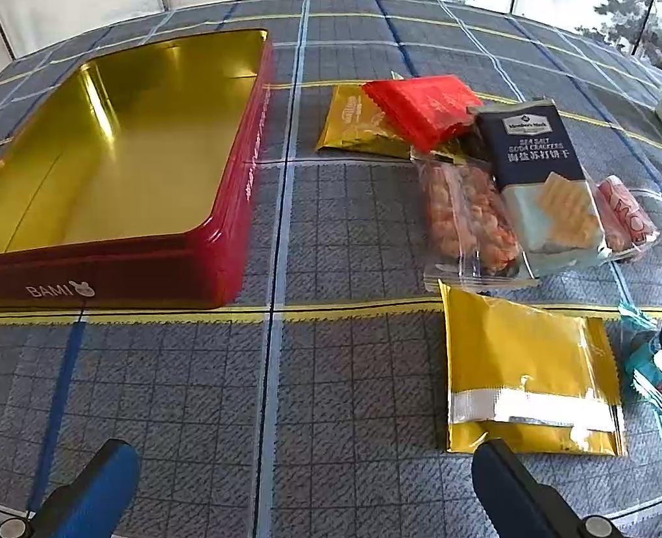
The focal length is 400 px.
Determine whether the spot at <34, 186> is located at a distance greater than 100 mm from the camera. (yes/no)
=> yes
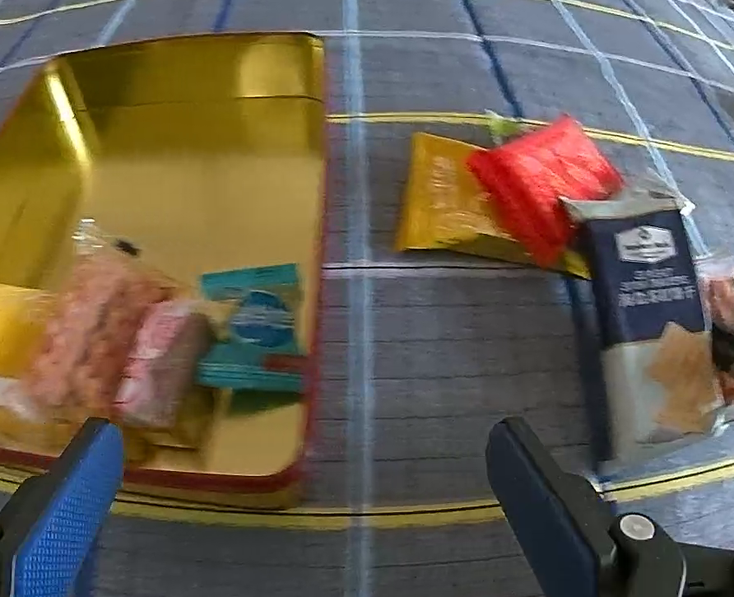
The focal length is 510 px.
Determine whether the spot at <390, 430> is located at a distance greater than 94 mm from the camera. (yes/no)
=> yes
